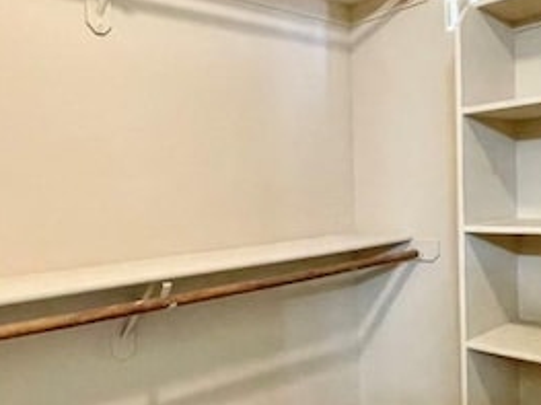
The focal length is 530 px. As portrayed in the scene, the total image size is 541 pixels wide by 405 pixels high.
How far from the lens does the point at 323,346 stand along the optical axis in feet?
7.95

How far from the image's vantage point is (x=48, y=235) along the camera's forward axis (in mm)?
1543

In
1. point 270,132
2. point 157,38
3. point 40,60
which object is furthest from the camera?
point 270,132

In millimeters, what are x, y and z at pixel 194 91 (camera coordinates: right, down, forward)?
(-295, -403, 1945)

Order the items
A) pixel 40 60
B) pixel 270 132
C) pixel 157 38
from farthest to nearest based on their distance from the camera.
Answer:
pixel 270 132 > pixel 157 38 > pixel 40 60

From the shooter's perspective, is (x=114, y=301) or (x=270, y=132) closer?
(x=114, y=301)

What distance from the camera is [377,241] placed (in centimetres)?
218

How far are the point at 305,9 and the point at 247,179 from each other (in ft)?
2.66

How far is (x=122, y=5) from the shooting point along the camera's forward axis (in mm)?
1721

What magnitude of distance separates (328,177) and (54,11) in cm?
136

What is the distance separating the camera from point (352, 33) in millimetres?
2571

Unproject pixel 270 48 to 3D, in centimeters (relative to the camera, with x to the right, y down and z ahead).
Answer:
(-2, -63, 222)

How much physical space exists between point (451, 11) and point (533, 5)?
389 mm

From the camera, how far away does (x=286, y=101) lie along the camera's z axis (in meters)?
2.30

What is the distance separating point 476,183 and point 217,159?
3.03 ft

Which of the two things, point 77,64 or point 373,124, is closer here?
point 77,64

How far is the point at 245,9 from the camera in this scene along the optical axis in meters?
2.12

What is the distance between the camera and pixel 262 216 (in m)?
2.18

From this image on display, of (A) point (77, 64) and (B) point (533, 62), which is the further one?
(B) point (533, 62)

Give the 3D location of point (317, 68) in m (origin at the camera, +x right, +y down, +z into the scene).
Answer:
(0.19, -0.59, 2.44)

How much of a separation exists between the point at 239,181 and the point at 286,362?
2.63 feet

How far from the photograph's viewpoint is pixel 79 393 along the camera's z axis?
159 cm

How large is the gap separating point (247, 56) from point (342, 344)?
1367 millimetres
